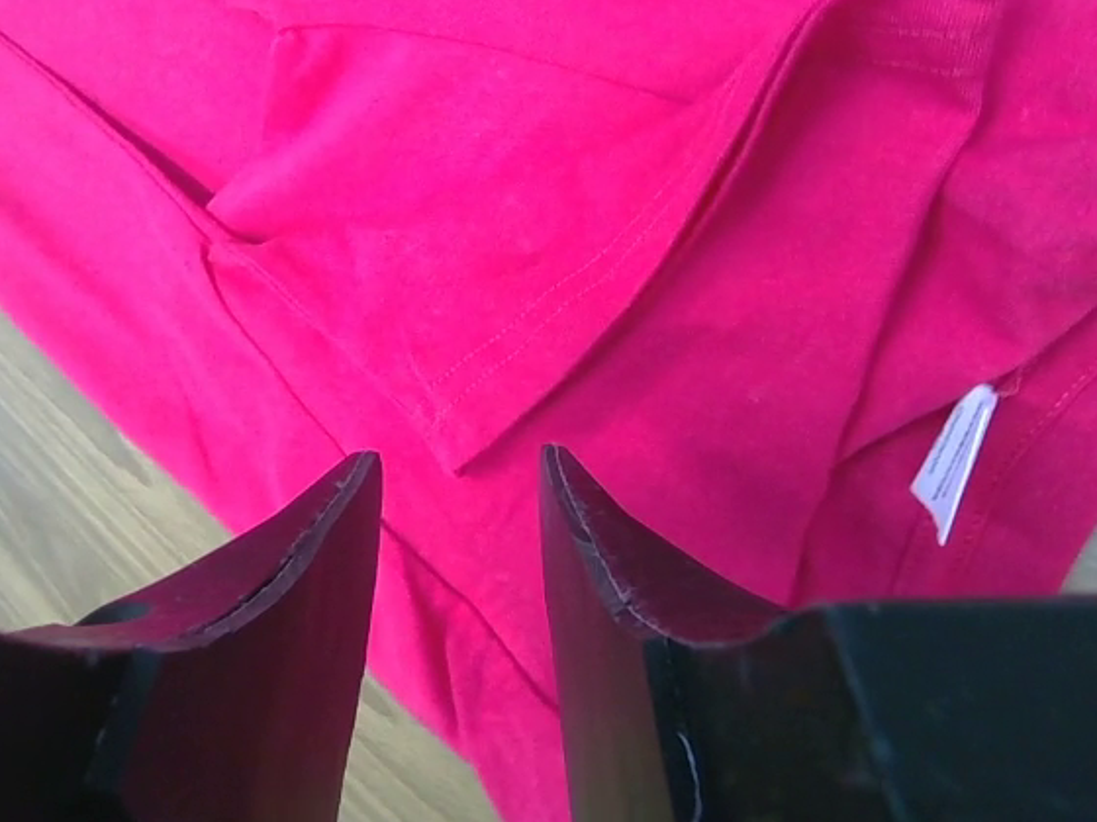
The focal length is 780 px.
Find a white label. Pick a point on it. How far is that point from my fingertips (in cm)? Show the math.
Where the fingertips would meet: at (458, 465), depth: about 14.9 cm
White label: at (941, 482), depth: about 15.3 cm
Ahead = object depth - fingertip depth = 15.3 - 14.9 = 0.4 cm
Right of the fingertips: about 9.6 cm
Down from the fingertips: about 0.4 cm
Straight-line distance = sqrt(ahead^2 + right^2 + down^2) = sqrt(0.4^2 + 9.6^2 + 0.4^2) = 9.6 cm
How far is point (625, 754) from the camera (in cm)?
6.1
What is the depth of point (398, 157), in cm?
21.2
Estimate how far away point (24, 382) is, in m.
0.34
